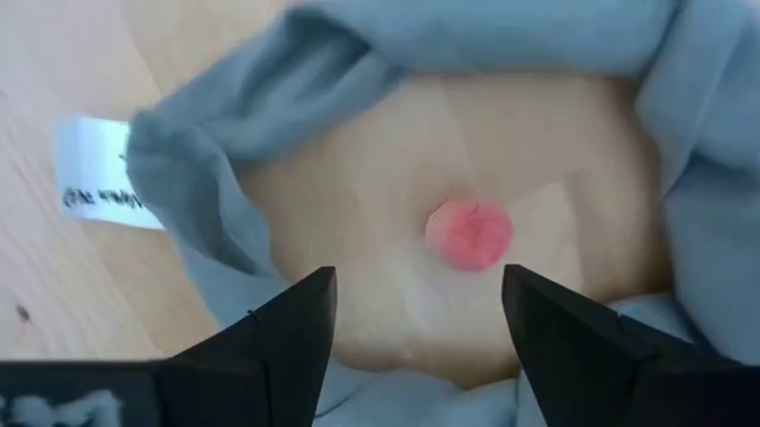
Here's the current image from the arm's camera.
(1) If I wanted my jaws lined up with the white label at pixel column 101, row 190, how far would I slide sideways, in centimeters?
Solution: left: 10.9
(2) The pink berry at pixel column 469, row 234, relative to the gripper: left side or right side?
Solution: right
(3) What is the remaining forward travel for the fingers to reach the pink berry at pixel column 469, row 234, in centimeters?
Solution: 3.3
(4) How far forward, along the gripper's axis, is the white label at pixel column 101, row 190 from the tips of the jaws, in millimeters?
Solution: 33
